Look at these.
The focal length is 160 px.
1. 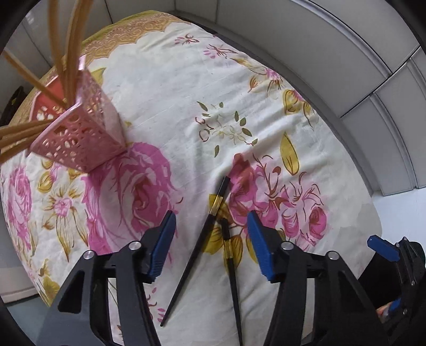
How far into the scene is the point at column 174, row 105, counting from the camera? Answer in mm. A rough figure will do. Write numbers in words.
one hundred eighty-nine millimetres

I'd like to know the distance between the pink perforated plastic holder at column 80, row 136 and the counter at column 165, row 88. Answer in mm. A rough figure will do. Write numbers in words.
one hundred thirty-two millimetres

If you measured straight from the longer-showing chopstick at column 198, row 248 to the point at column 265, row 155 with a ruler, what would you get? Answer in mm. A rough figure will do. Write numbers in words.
one hundred twenty-three millimetres

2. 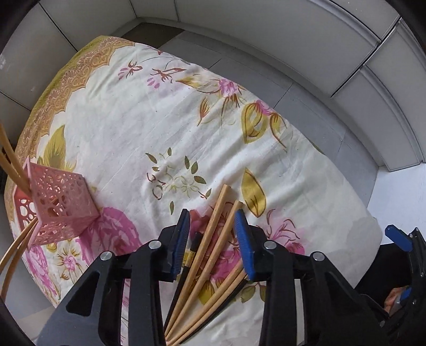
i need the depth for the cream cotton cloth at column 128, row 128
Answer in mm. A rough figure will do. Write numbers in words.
one hundred eighty-eight millimetres

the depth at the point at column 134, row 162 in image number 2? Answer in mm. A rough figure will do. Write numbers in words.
one hundred eighty-one millimetres

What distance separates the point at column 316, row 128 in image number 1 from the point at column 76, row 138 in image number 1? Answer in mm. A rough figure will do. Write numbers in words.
two hundred eighty-one millimetres

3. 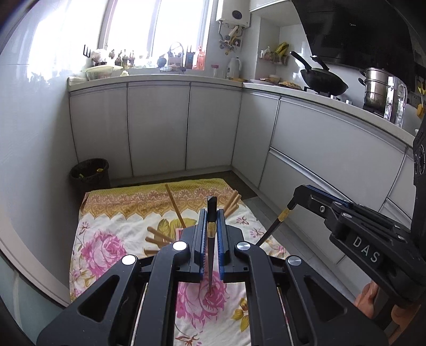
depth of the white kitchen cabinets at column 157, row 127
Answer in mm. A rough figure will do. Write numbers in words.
one thousand one millimetres

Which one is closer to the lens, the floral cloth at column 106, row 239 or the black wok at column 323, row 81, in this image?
the floral cloth

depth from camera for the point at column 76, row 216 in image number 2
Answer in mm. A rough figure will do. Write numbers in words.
one hundred twenty-nine millimetres

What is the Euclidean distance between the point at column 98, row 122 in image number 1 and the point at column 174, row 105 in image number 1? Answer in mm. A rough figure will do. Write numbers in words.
one hundred two millimetres

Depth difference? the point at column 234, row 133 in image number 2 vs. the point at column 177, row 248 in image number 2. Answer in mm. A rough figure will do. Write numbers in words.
one hundred millimetres

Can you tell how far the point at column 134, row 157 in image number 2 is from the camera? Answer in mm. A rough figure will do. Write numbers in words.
one hundred eighty-two millimetres

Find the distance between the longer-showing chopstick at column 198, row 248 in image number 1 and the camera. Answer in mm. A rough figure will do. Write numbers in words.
one hundred fifty-three millimetres

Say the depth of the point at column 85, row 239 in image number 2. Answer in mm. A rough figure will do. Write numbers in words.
one hundred sixty-eight millimetres

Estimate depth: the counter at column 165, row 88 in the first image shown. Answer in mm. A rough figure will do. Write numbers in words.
one hundred ninety-four millimetres

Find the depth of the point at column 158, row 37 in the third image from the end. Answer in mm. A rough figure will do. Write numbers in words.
two hundred nineteen millimetres

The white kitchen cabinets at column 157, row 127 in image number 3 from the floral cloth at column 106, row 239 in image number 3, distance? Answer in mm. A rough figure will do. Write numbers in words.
seven hundred ninety-four millimetres

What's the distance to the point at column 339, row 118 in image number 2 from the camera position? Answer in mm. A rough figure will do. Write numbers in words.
four hundred ninety-four millimetres

